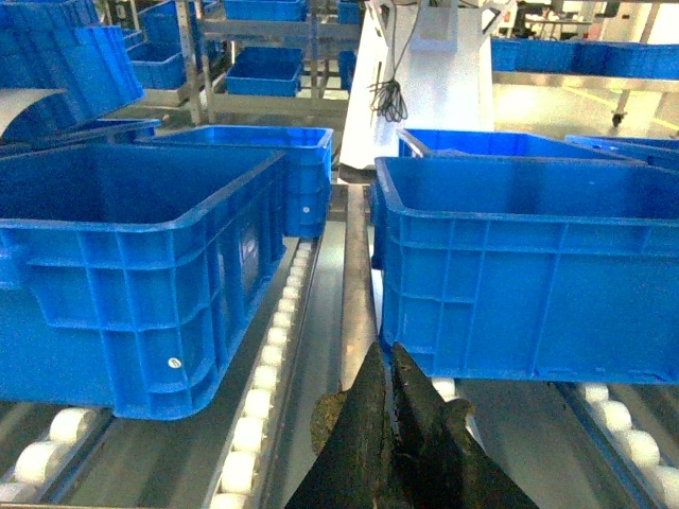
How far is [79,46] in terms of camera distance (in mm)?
812

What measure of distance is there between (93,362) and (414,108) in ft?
4.041

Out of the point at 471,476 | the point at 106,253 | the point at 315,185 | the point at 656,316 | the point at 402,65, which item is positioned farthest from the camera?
the point at 402,65

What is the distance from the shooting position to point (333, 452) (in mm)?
69

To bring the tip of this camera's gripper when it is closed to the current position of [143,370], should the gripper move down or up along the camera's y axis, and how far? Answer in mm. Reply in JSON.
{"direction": "down", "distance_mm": 56}

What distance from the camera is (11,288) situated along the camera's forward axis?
0.278m

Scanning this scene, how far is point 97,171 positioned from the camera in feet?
2.218

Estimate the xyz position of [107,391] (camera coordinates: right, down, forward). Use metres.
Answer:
(-0.192, 0.101, 0.336)

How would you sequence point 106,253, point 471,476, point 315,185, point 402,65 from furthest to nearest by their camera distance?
point 402,65 → point 315,185 → point 106,253 → point 471,476

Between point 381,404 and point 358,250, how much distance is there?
1.879ft

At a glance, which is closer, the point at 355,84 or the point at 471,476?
the point at 471,476

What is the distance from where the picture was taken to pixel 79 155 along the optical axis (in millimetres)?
639

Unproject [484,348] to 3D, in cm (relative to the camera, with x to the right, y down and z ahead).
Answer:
(12.0, 7.6, 38.7)

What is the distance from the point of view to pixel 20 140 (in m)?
0.676

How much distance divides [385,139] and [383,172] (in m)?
0.917

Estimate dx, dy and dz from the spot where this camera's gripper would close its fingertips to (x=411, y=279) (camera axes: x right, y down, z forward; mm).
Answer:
(42, -10, 263)

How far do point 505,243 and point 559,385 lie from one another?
18.0cm

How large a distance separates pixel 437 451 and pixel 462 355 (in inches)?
13.27

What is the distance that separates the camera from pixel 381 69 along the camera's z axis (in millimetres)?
1332

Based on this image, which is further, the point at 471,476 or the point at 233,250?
the point at 233,250

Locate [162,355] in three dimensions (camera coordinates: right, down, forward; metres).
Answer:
(-0.141, 0.069, 0.319)

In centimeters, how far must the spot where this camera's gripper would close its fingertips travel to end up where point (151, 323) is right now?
25.5

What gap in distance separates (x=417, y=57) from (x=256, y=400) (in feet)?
4.019

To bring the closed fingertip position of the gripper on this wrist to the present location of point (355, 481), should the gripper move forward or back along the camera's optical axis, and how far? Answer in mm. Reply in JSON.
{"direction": "back", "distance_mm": 37}

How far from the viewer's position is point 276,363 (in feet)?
1.434

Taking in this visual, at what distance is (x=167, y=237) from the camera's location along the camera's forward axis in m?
0.280

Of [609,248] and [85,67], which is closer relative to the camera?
[609,248]
